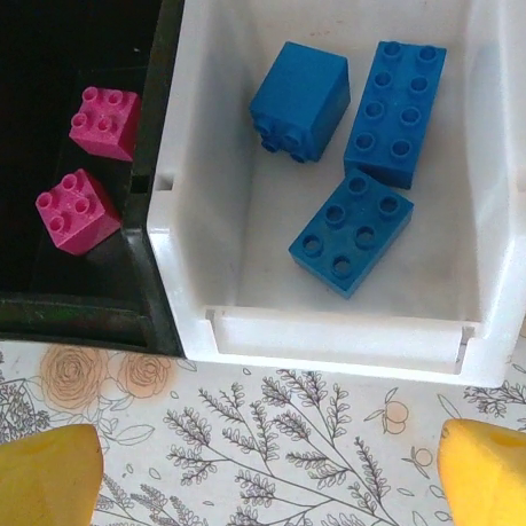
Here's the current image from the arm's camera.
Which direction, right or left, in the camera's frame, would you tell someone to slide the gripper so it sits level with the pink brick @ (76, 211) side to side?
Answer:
left
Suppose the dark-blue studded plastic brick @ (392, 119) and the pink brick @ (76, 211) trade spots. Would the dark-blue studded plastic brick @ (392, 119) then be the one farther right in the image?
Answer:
no
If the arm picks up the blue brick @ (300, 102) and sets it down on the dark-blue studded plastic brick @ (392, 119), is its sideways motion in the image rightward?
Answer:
yes
